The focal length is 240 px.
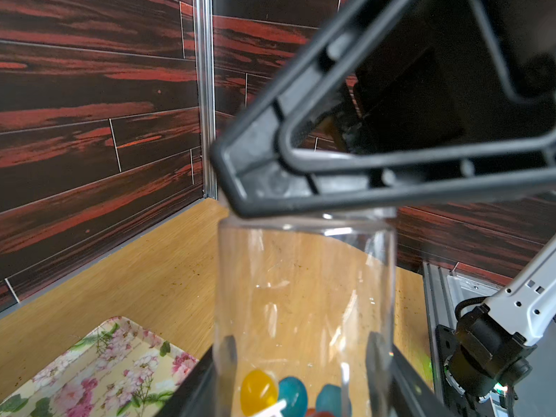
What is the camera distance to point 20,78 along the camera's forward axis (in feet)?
1.257

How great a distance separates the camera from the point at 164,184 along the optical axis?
2.229ft

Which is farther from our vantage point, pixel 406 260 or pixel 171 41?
pixel 406 260

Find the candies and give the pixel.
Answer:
(284, 394)

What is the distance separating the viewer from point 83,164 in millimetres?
489

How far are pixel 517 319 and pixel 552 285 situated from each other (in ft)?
0.195

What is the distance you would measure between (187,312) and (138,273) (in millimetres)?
149

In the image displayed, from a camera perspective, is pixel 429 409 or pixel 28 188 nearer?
pixel 429 409

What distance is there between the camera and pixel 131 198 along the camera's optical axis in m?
0.602

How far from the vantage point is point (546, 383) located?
1.291 feet

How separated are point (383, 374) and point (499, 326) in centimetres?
39.2

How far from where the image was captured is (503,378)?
314 mm

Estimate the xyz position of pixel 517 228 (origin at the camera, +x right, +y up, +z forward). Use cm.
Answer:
(57.7, -4.5, 52.7)

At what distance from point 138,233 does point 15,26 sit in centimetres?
40.8

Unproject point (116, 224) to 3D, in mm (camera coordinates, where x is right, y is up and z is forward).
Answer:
(-370, -34, 584)

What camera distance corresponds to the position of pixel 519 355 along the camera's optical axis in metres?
0.294

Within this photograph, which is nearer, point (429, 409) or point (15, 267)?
point (429, 409)

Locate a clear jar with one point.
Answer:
[305,291]

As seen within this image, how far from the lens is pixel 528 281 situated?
0.296 m
